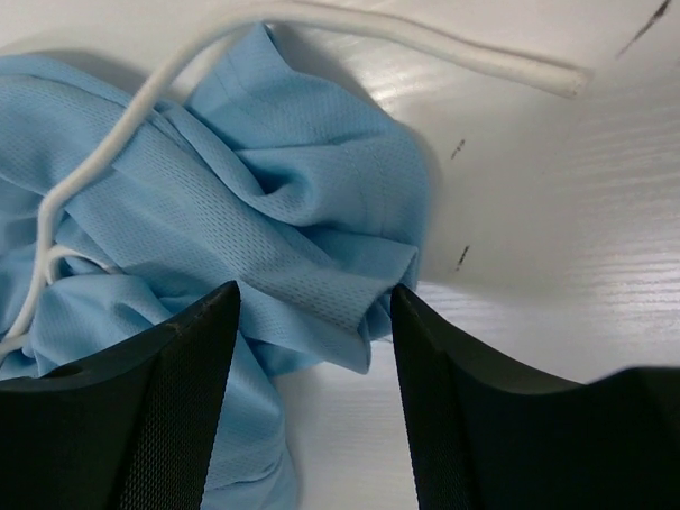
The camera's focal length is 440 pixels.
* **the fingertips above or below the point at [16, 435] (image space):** above
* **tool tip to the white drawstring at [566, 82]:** 0.097 meters
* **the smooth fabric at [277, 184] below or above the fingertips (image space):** above
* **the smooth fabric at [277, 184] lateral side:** left
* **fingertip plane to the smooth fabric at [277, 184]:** 0.025 meters
